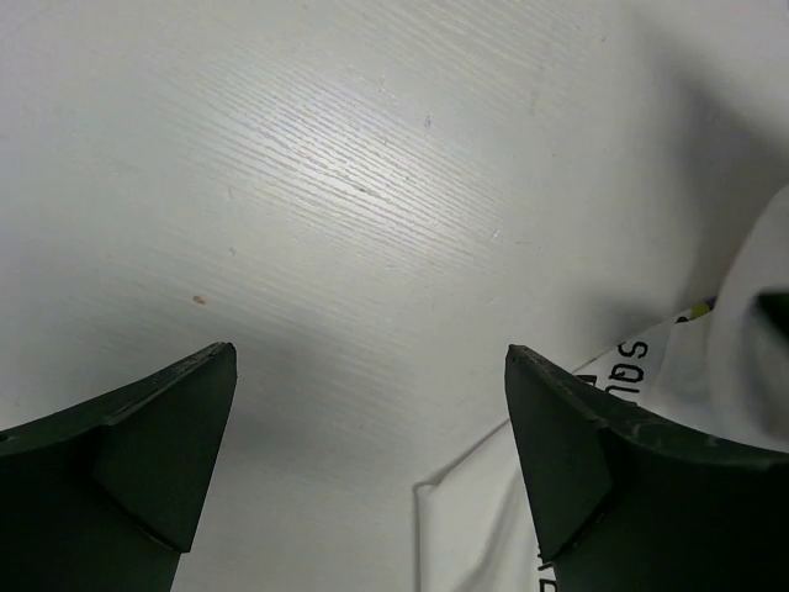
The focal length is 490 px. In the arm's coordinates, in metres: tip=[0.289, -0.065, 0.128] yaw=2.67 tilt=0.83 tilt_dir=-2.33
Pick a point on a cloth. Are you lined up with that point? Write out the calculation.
Cloth: at (477, 539)
Where the gripper would land if lowered vertically: (314, 313)
Error right in the image: about 0.097 m
Error up in the image: about -0.142 m
Image right, in the arm's axes = (cos(yaw), sin(yaw)) = (cos(2.67), sin(2.67)) = (-0.891, 0.454)
Image up, in the arm's axes = (-sin(yaw), cos(yaw)) = (-0.454, -0.891)
Move = error right * image right + error up * image up = 0.097 * (-0.891, 0.454) + (-0.142) * (-0.454, -0.891) = (-0.022, 0.171) m
Goal = tip + move = (0.289, -0.065) + (-0.022, 0.171) = (0.267, 0.106) m
Distance to move = sqrt((-0.022)^2 + 0.171^2) = 0.172 m
Lined up (within 0.02 m)? 0.172 >= 0.02, so no
